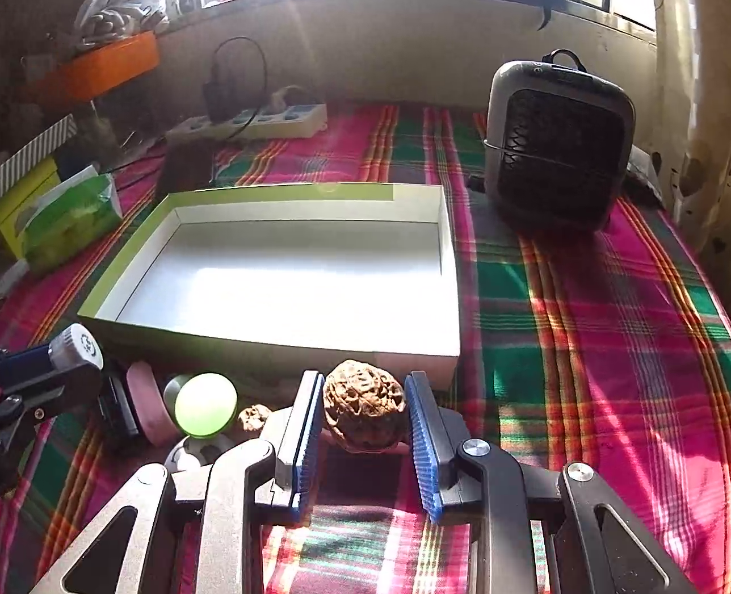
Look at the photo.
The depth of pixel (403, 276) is 232 mm.
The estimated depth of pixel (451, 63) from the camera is 442 mm.
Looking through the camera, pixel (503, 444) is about 153 mm away.
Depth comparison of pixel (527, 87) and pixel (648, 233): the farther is pixel (648, 233).
